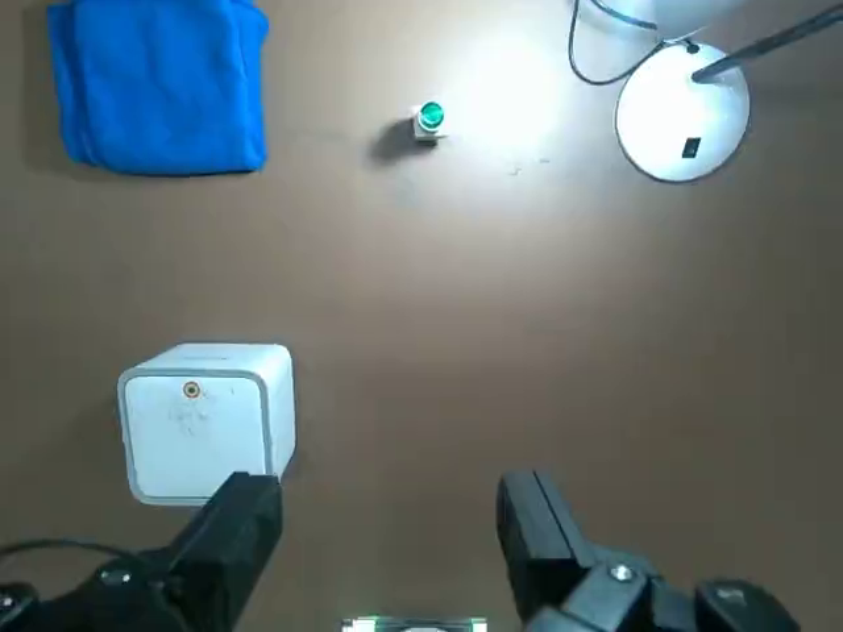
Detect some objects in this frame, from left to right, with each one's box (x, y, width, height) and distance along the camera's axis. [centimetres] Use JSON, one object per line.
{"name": "blue folded towel", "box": [47, 0, 222, 175], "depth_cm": 51.5}
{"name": "white plastic box", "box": [117, 344, 178, 162], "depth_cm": 49.7}
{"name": "white desk lamp", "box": [570, 0, 273, 183], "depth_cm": 53.7}

